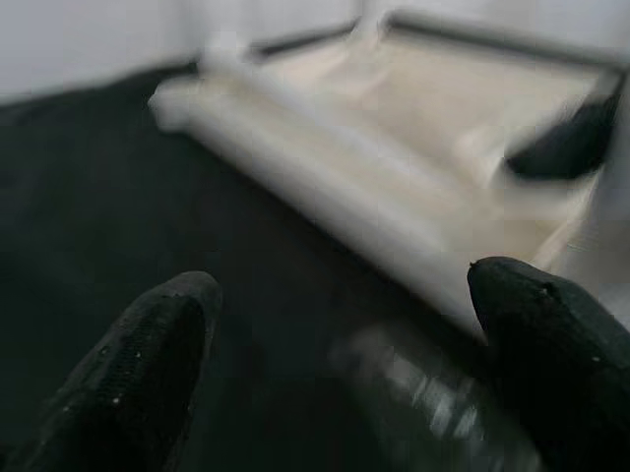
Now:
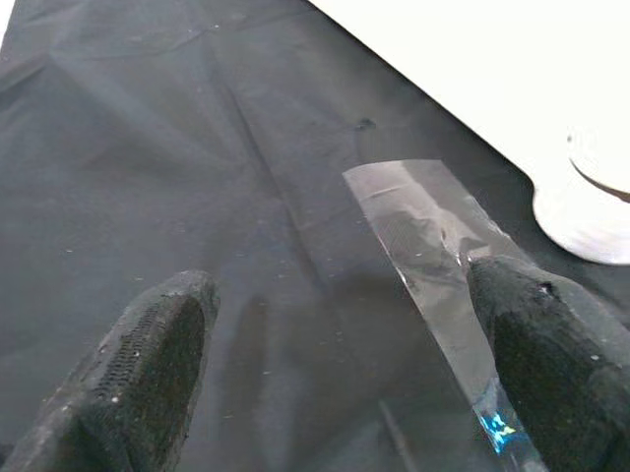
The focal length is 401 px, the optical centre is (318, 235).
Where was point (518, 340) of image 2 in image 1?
on the gripper
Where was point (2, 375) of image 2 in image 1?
out of view
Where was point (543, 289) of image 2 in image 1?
on the gripper
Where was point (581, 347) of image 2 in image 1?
on the gripper
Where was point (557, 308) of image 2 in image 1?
on the gripper
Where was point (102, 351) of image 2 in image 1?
on the gripper
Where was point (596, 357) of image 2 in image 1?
on the gripper
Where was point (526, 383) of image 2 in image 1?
on the gripper
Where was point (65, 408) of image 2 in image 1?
on the gripper
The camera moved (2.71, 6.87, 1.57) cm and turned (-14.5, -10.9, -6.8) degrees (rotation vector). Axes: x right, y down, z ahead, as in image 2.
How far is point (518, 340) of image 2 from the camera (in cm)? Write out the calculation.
Same point in image 1: it moves with the camera, so can't triangulate
Depth by eye ≈ 7.7 cm
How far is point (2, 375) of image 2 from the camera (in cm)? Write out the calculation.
Same point in image 1: out of view, so can't triangulate
Depth by eye ≈ 16.0 cm
